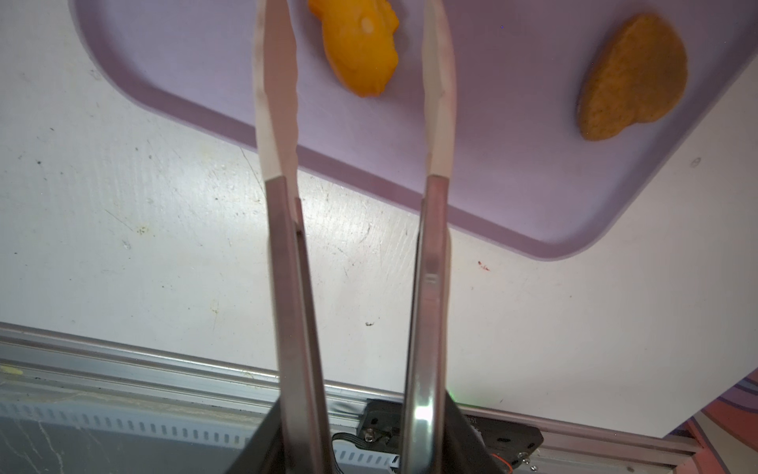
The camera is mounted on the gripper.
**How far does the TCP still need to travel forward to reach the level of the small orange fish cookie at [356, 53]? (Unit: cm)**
8.4 cm

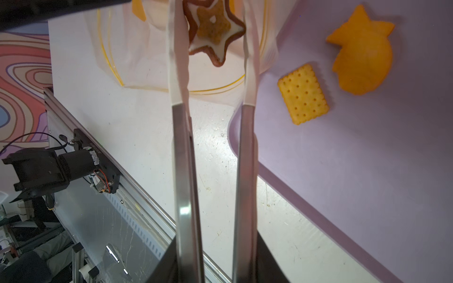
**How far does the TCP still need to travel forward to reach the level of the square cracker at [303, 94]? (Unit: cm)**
10.0 cm

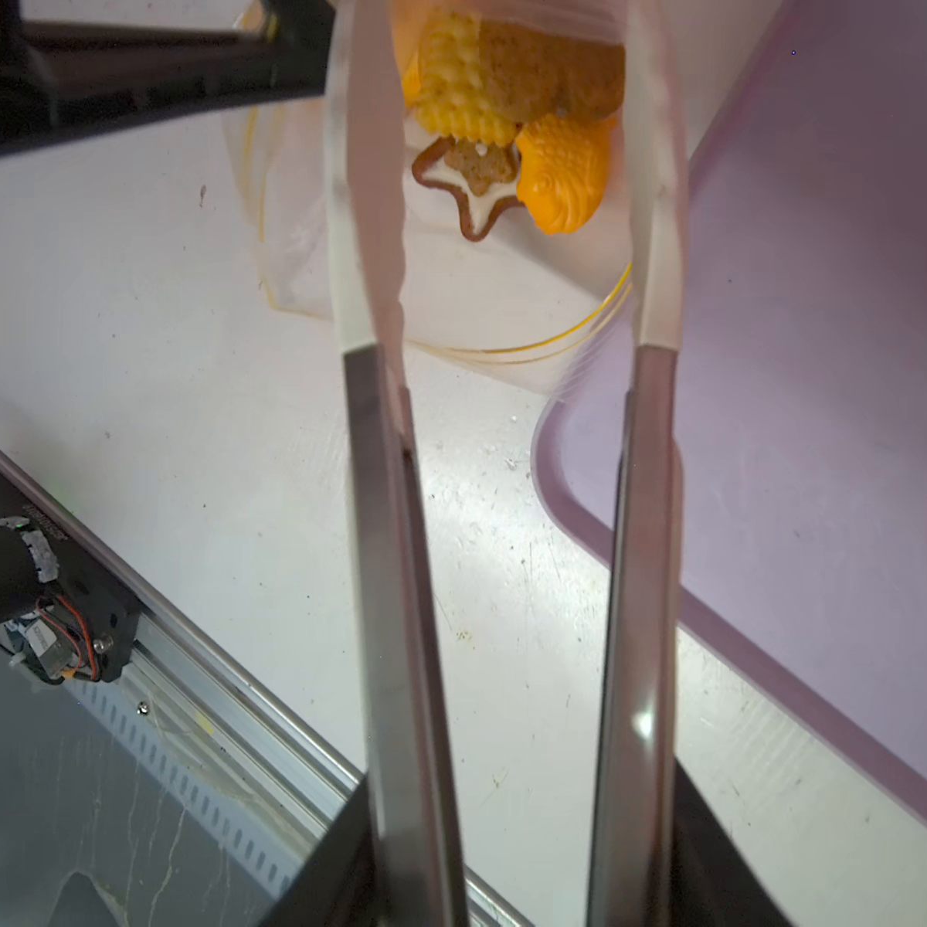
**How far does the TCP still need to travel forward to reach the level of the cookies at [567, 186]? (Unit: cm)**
14.2 cm

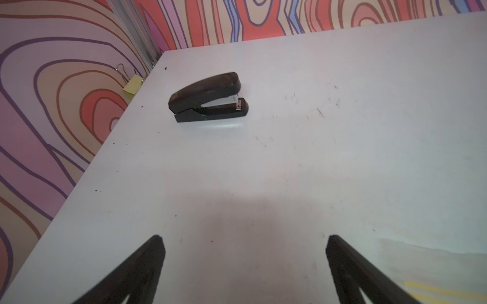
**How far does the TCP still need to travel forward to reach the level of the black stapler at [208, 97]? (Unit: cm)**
15.3 cm

